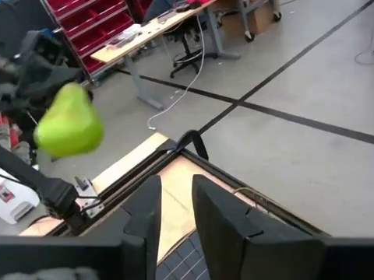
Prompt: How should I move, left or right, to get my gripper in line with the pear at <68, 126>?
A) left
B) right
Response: A)

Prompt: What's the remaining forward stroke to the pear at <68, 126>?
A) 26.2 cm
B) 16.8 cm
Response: B)

